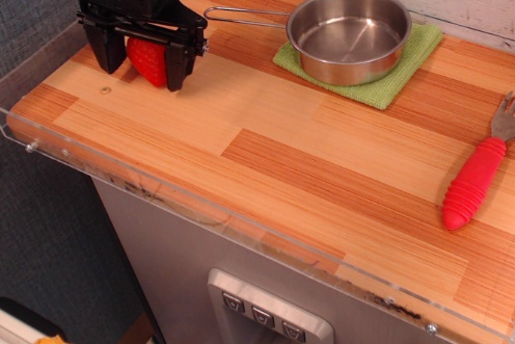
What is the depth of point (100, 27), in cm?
46.7
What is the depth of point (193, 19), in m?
0.459
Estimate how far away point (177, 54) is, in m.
0.464
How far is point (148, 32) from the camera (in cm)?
47.0
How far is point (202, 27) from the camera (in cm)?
45.5
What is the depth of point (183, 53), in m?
0.465
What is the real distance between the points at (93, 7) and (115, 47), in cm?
3.9
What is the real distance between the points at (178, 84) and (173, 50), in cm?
3.6
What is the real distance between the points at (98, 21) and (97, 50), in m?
0.026
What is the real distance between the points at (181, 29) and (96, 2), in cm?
6.3
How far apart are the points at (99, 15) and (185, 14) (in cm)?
6.7
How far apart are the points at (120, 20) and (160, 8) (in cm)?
3.7
